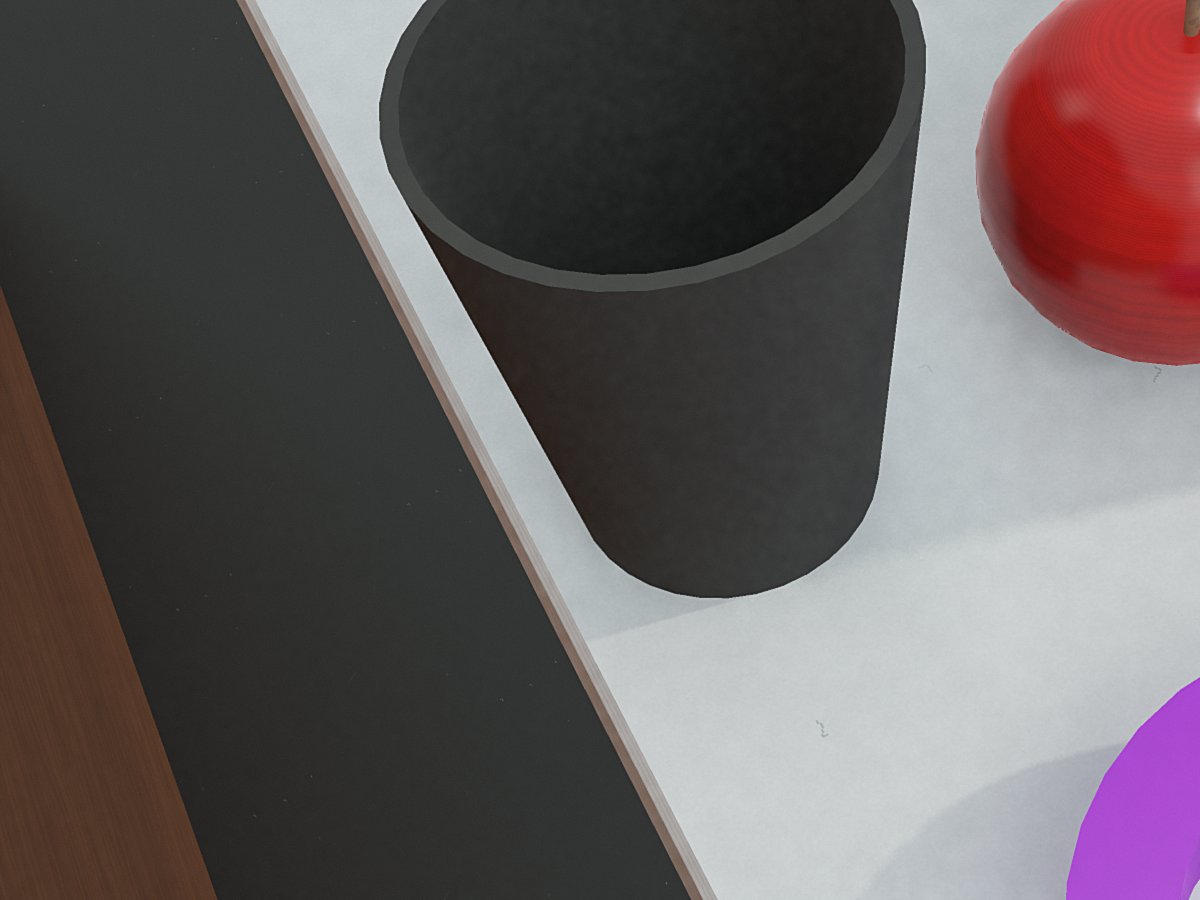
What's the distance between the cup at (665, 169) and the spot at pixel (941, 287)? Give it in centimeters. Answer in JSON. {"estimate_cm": 6.9}
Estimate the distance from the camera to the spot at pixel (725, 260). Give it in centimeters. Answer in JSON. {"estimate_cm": 29.4}
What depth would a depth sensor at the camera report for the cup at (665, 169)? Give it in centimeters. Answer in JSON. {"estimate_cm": 37.8}
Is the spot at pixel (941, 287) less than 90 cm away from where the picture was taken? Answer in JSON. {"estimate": true}
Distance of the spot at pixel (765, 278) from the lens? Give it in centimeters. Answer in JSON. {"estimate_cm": 29.6}
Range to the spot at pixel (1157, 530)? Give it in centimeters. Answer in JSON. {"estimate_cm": 37.7}
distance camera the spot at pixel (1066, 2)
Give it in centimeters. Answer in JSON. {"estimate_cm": 37.7}
